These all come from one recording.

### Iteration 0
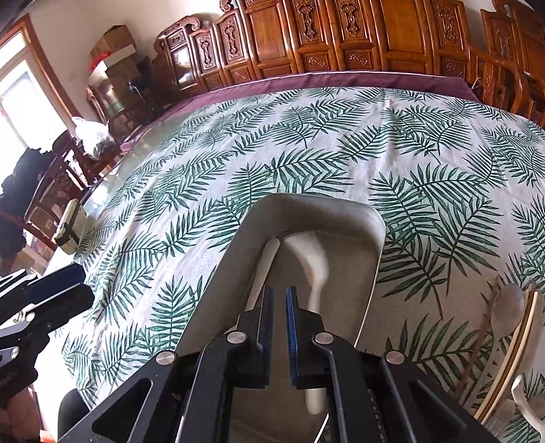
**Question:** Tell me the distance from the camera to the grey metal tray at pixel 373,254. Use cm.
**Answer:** Roughly 19.5 centimetres.

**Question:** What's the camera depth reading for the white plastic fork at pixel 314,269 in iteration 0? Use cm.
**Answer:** Roughly 20.8 centimetres.

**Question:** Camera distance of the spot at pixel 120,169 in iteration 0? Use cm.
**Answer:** Roughly 63.4 centimetres.


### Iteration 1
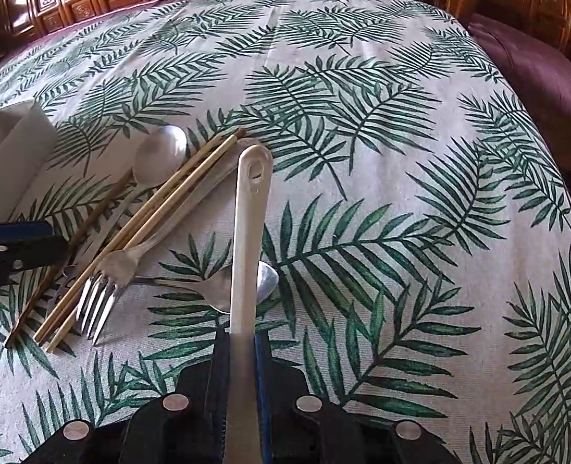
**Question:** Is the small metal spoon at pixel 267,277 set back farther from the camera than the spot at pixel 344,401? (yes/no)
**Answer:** Yes.

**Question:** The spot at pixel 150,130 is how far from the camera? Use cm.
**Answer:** Roughly 25.1 centimetres.

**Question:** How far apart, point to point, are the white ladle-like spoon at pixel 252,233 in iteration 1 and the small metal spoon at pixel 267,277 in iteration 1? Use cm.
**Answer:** Roughly 5.3 centimetres.

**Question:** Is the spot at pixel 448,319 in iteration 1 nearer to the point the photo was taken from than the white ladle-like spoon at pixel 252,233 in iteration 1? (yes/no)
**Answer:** No.

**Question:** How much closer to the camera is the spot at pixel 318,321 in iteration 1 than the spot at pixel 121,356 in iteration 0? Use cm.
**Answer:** 4.9 centimetres.

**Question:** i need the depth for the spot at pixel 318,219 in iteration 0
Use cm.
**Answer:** Roughly 21.3 centimetres.

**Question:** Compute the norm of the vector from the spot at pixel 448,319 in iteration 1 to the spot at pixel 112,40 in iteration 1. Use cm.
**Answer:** Roughly 60.5 centimetres.

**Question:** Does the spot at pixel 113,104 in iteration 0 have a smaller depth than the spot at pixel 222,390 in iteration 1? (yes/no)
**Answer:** No.

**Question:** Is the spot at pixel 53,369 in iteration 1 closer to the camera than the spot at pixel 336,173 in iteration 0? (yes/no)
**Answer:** Yes.

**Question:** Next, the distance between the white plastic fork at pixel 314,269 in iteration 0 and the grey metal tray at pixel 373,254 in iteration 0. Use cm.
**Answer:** Roughly 5.8 centimetres.

